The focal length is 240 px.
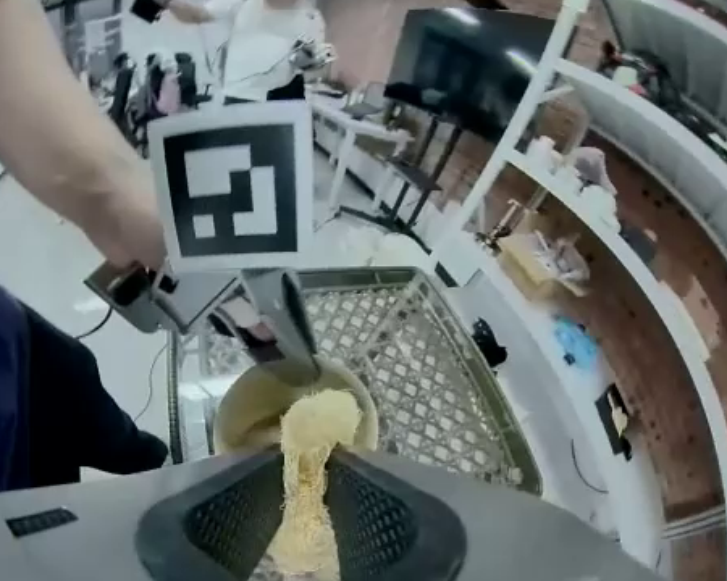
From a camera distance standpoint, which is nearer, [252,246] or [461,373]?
[252,246]

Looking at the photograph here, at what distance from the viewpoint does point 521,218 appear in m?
0.951

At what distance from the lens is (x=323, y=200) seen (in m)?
2.015

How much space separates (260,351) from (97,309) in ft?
4.340

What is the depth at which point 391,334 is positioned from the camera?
491 millimetres

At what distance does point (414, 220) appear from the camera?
70.57 inches

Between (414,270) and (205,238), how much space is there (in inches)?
23.61

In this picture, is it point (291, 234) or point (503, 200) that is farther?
point (503, 200)

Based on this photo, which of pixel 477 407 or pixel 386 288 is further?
pixel 386 288

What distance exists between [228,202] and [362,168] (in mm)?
2663

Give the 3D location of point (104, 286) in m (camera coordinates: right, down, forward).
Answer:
(-0.161, -0.008, 0.101)

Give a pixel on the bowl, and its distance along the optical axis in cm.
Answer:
(249,402), 16.7 cm

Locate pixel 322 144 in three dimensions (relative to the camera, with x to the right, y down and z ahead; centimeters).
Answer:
(-44.8, -185.0, 285.7)

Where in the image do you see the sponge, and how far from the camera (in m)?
(306,499), 0.082 m

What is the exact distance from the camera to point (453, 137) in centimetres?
140.6

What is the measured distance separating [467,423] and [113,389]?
114.3 centimetres

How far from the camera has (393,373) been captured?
0.429 meters

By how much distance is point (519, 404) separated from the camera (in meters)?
1.066

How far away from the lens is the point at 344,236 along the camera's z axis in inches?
68.20
